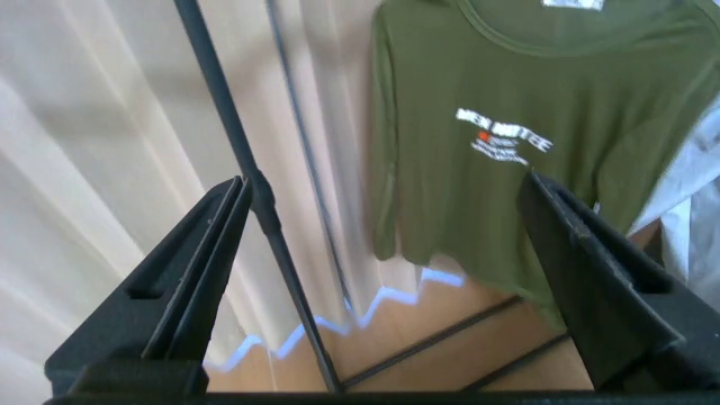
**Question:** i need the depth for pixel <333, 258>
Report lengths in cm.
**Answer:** 87.2 cm

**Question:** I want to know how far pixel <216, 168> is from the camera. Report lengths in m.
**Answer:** 0.642 m

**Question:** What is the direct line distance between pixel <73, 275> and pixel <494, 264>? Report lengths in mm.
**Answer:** 817 mm

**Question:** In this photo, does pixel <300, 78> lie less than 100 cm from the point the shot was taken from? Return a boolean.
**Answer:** true

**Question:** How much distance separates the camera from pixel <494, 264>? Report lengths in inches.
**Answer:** 26.1 in

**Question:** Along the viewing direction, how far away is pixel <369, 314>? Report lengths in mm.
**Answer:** 1131 mm

